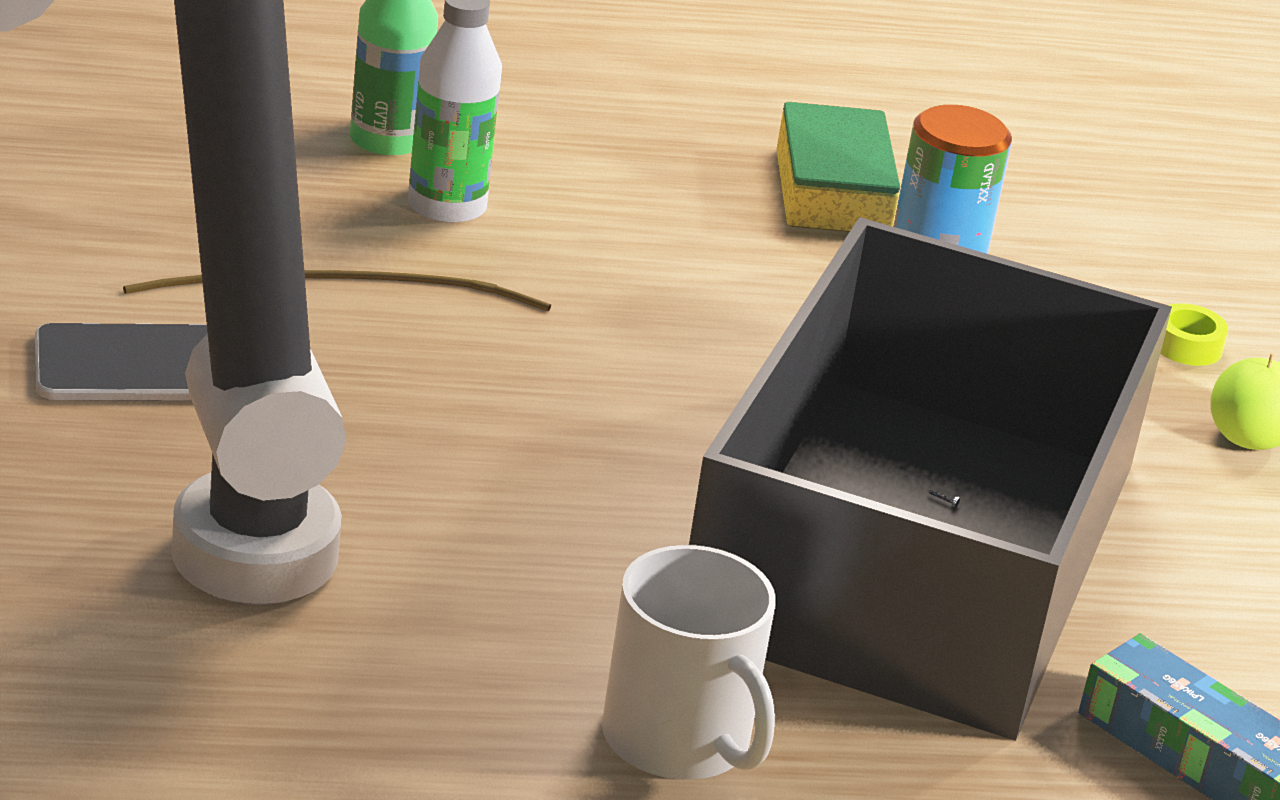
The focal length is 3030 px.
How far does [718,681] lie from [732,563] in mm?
74

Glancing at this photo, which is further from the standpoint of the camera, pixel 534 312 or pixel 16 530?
pixel 534 312

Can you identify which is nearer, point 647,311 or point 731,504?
point 731,504

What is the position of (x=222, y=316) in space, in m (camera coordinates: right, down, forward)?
(-0.220, -0.044, 1.595)

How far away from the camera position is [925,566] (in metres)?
1.624

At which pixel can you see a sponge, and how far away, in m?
[836, 166], 2.103 m

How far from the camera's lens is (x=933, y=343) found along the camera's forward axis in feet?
6.233

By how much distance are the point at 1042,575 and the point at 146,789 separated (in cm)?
47.9

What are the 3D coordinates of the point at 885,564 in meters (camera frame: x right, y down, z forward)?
(0.132, 0.089, 1.633)

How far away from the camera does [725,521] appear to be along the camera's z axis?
1656mm

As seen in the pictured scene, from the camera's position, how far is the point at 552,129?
2182 mm

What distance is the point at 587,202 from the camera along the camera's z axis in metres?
2.100

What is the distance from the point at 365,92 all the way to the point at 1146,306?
0.585m

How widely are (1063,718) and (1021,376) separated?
0.282 metres

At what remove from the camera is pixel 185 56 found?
1512 millimetres

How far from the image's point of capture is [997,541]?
5.270 feet

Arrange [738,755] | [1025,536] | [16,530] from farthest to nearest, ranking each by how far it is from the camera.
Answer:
[1025,536]
[16,530]
[738,755]

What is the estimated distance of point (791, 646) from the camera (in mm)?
1682
